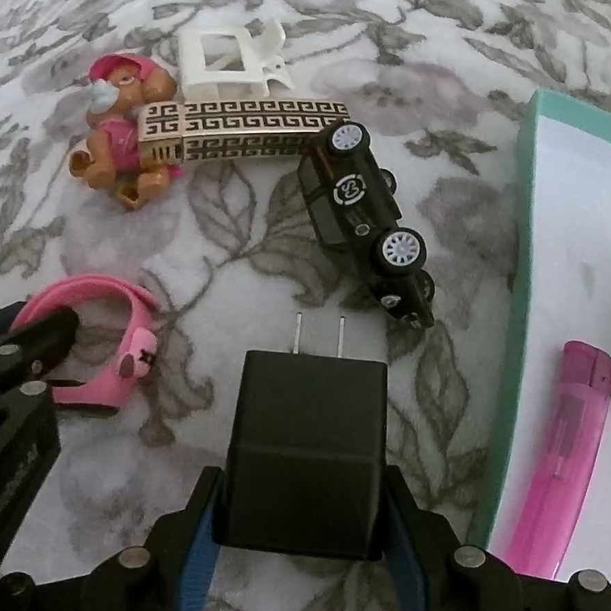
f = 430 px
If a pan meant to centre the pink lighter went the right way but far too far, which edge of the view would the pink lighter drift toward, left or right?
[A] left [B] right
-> A
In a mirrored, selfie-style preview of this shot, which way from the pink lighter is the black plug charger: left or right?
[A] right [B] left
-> A
